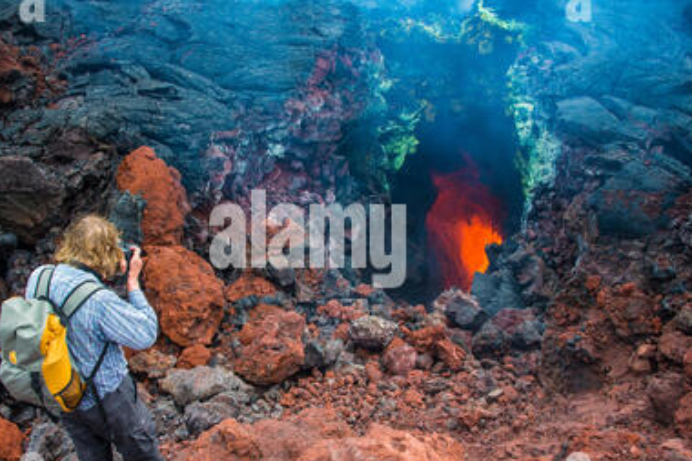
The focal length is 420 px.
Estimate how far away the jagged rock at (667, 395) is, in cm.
251.0
